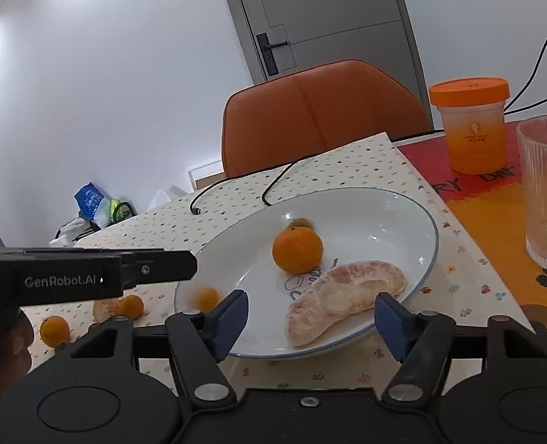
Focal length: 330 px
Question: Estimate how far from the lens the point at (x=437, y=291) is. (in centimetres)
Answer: Estimated at 20.6 cm.

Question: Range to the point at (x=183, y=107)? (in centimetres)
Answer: It's roughly 172.3 cm from the lens.

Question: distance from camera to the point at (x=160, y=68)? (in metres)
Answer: The depth is 1.626 m.

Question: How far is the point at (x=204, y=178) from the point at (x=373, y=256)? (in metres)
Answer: My estimate is 1.671 m.

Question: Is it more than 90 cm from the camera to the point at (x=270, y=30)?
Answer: yes

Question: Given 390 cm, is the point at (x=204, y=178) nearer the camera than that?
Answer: yes

